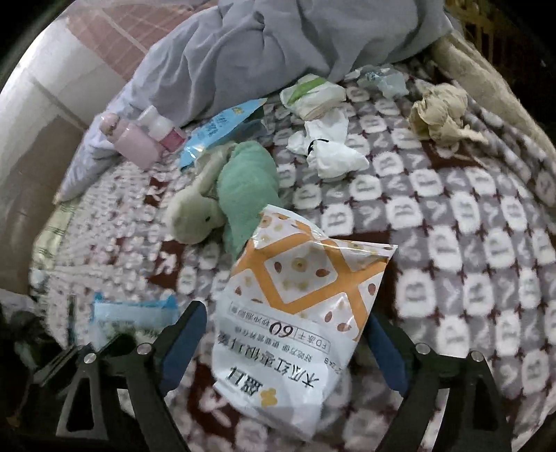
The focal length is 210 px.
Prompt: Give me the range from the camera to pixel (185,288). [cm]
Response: roughly 19 centimeters

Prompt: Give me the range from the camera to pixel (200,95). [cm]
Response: roughly 27 centimeters

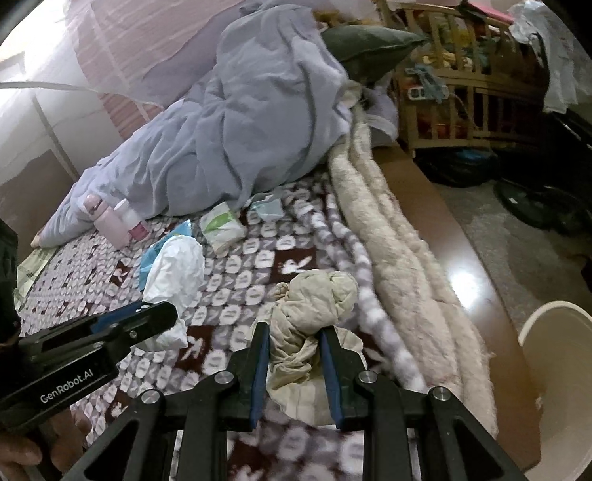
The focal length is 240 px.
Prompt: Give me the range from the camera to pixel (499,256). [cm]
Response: roughly 64 centimeters

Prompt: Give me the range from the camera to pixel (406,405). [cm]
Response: roughly 6 centimeters

